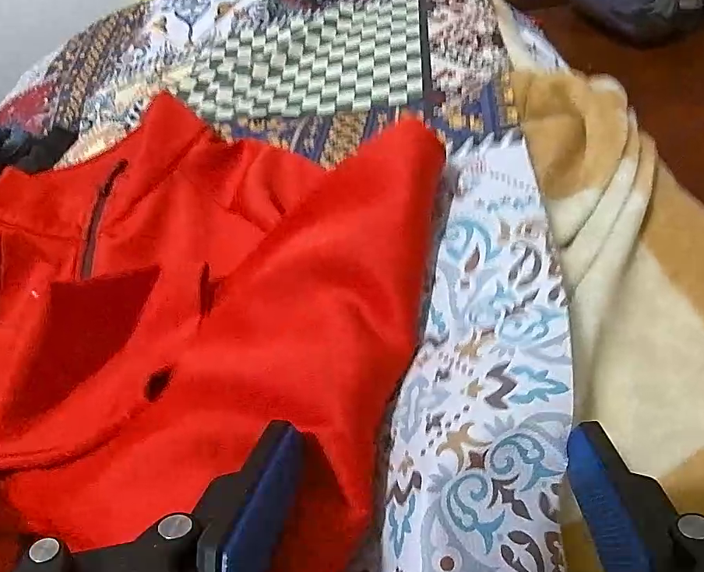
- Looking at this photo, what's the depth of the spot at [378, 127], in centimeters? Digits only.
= 33.7
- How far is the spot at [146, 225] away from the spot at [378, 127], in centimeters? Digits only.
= 17.8
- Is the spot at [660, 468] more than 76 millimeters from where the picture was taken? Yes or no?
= yes
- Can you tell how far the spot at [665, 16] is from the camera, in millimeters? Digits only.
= 893
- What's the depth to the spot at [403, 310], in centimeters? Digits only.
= 15.6
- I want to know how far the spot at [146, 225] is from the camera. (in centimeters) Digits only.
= 30.6
